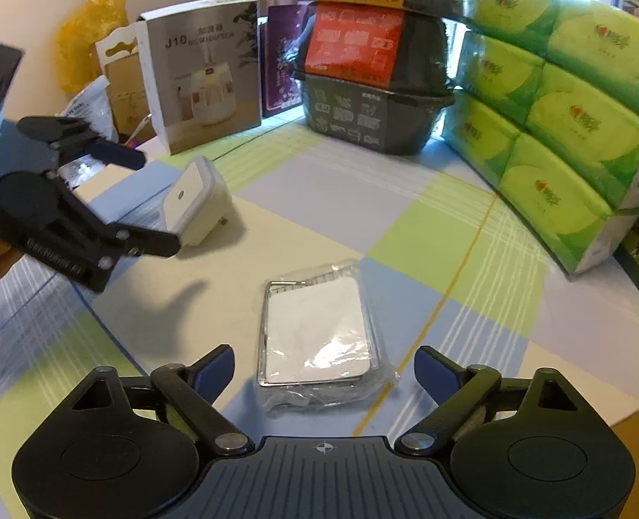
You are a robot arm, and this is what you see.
Which is at a greater distance from the camera, the spot at pixel (x=163, y=153) or the spot at pixel (x=157, y=46)? Answer in JSON.
=> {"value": "spot at pixel (x=163, y=153)"}
Which is at a greater distance from the camera, the spot at pixel (x=593, y=340) or the spot at pixel (x=285, y=26)? Answer in JSON.
=> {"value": "spot at pixel (x=285, y=26)"}
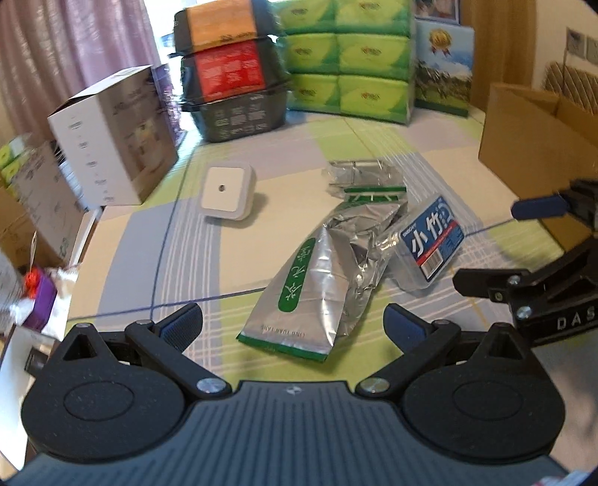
Which is at a greater distance from the camera, the spot at pixel (x=331, y=19) or the spot at pixel (x=443, y=305)? Answer in JSON.
=> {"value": "spot at pixel (x=331, y=19)"}
Which is at a greater distance from the camera, the spot at pixel (x=202, y=102) or the spot at pixel (x=300, y=120)? Answer in JSON.
=> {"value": "spot at pixel (x=300, y=120)"}
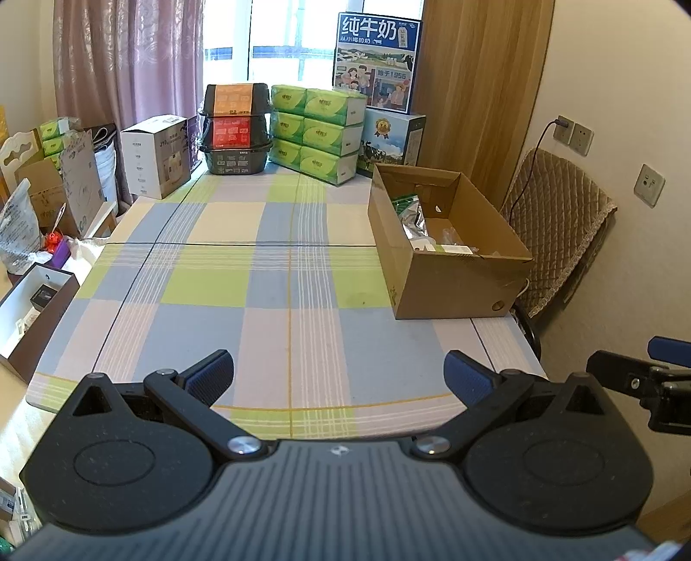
Which is at a greater distance from the camera, the spot at pixel (x=561, y=256) or the spot at pixel (x=118, y=152)? Answer in JSON.
=> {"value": "spot at pixel (x=118, y=152)"}
Which is at a greater distance from the camera, the spot at pixel (x=462, y=224) or the spot at pixel (x=187, y=277)? Answer in JSON.
=> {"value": "spot at pixel (x=462, y=224)"}
